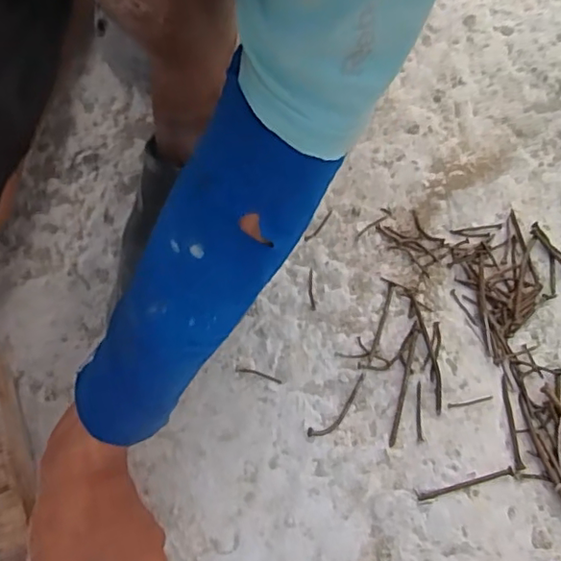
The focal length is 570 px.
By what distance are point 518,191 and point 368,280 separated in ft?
0.548

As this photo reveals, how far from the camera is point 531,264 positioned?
0.483m

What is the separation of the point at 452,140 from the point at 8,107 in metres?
0.391

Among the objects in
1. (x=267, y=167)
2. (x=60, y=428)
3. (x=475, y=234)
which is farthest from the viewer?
(x=475, y=234)

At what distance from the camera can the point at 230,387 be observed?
454 mm

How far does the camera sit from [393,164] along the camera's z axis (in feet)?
1.742

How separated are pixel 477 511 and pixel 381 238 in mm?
236

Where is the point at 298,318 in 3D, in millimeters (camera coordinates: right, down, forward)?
(15, 32, 473)

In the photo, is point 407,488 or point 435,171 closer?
point 407,488

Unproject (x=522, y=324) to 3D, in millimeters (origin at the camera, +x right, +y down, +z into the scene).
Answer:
(202, 36, 462)

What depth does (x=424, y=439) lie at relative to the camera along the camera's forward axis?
433 mm

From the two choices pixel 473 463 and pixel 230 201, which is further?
pixel 473 463

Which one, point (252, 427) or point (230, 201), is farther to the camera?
point (252, 427)

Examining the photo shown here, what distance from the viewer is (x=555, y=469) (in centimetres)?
41.6

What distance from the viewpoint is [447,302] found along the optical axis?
47.2cm

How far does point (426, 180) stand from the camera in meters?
0.518

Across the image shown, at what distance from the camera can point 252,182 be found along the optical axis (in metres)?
0.296

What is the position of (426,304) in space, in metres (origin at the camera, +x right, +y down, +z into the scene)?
(0.124, 0.021, 0.472)

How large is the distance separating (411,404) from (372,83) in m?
0.260

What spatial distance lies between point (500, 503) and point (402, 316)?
162 mm

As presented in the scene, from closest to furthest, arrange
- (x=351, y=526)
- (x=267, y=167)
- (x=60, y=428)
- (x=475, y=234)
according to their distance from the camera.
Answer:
(x=267, y=167) < (x=60, y=428) < (x=351, y=526) < (x=475, y=234)

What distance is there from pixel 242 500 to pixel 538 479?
0.741 feet

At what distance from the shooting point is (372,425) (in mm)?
440
